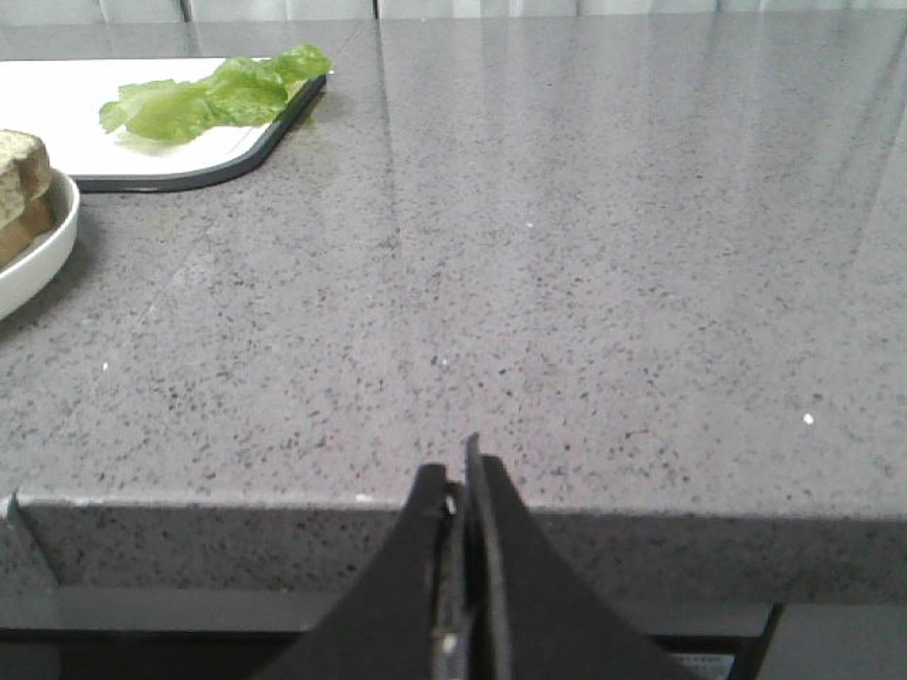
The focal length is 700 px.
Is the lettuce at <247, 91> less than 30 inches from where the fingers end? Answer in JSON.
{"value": true}
